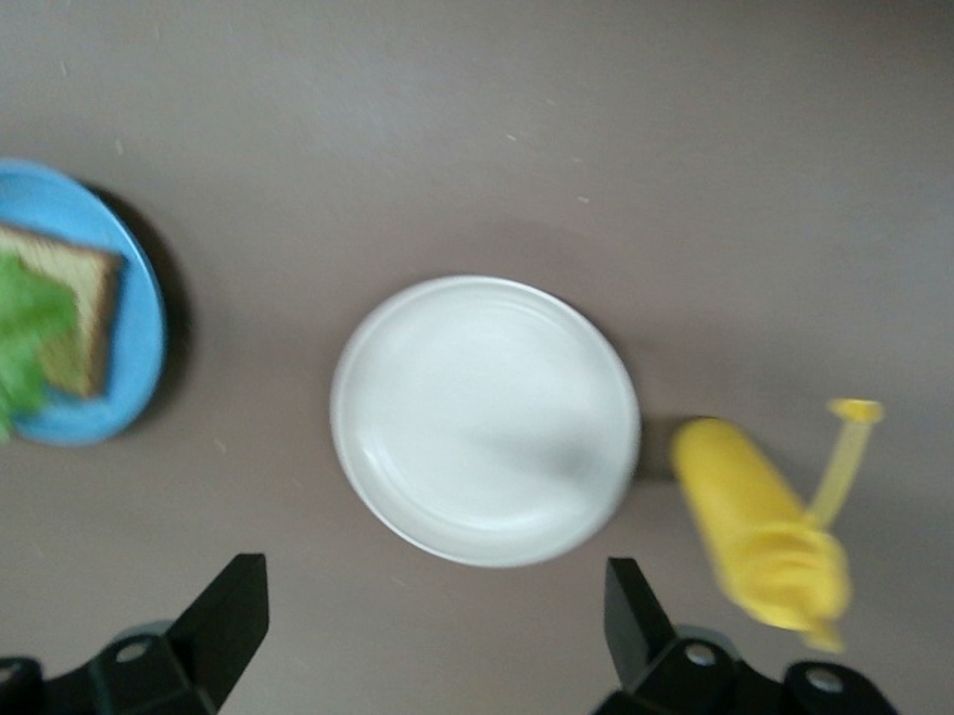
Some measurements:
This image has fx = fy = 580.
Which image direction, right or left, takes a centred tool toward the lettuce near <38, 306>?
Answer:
left
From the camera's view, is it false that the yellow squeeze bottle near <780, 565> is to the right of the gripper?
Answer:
no
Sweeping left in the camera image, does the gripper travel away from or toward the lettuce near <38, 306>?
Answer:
toward
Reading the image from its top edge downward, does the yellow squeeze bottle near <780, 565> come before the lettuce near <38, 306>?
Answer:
no
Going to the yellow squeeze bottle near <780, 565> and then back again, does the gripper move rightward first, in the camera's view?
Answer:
yes
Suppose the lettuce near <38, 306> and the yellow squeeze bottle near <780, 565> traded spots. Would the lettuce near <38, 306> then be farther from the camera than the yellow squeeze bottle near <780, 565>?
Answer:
no
